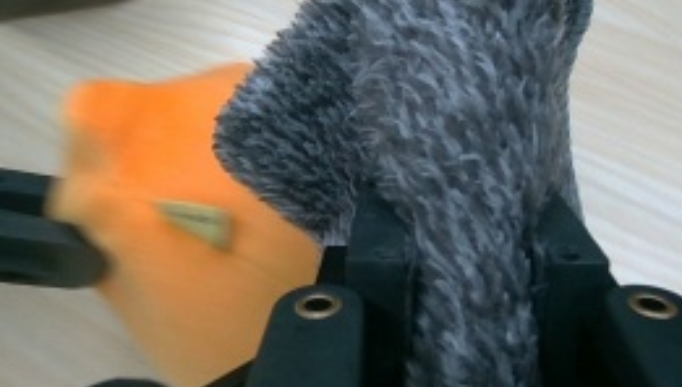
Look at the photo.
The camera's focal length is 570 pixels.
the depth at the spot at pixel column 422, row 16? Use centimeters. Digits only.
8.1
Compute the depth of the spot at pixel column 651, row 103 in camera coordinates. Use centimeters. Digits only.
30.1
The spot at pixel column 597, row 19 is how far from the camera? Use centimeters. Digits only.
33.6
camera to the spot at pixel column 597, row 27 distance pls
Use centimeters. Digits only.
33.2
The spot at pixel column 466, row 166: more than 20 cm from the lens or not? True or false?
false
